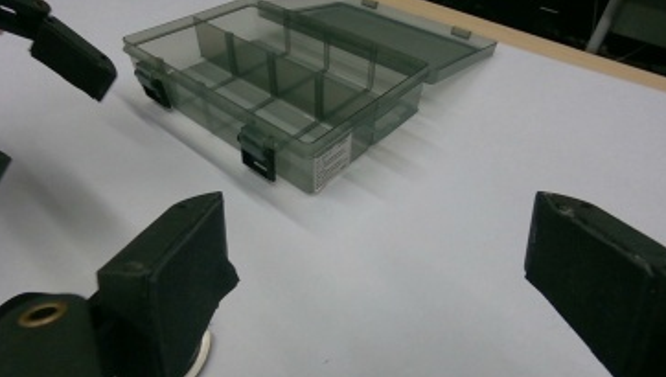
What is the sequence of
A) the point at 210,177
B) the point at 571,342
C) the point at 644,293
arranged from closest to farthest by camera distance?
the point at 644,293
the point at 571,342
the point at 210,177

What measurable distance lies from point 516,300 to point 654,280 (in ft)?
0.494

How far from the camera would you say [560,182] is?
0.855 ft

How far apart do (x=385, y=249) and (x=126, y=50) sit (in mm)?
245

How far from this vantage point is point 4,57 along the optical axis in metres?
0.362

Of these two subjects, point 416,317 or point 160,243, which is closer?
point 160,243

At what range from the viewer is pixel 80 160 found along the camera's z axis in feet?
0.878

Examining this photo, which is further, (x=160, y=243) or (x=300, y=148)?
(x=300, y=148)

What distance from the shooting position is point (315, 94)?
0.945 feet

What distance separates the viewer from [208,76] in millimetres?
346

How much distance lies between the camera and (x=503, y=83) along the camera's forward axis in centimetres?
34.9

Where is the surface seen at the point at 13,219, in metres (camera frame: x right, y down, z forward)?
(-0.182, 0.018, 0.232)

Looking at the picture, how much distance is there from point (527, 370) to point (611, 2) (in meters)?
1.578

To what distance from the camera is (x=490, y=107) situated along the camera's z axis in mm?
322

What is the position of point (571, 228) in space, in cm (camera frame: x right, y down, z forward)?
(4.8, 0.8, 7.9)

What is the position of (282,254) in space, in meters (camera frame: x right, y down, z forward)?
(-0.027, 0.036, 0.217)

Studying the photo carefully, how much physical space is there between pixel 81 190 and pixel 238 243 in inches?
4.32

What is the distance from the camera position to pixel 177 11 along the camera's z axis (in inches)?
17.49

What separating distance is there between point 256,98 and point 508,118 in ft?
0.659

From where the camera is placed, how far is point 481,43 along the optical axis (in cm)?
39.2

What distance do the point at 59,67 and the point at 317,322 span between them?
190 mm

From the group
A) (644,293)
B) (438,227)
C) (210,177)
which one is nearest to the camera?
(644,293)

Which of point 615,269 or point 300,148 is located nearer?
point 615,269
